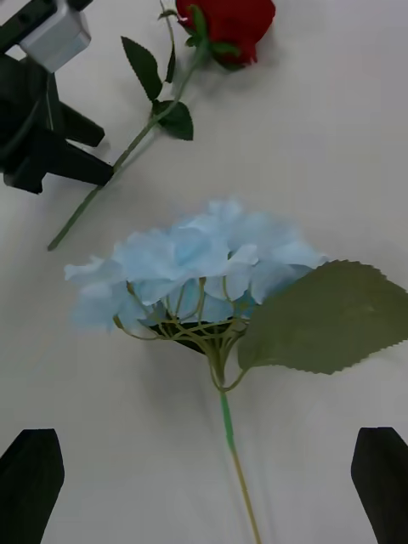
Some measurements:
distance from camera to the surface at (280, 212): 26.7 centimeters
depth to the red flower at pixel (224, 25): 27.3 centimeters
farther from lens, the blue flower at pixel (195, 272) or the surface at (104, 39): The surface at (104, 39)
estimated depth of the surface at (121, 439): 26.8 centimeters
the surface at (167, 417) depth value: 25.9 centimeters
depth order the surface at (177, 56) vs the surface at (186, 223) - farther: The surface at (177, 56)
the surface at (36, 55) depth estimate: 23.5 centimeters
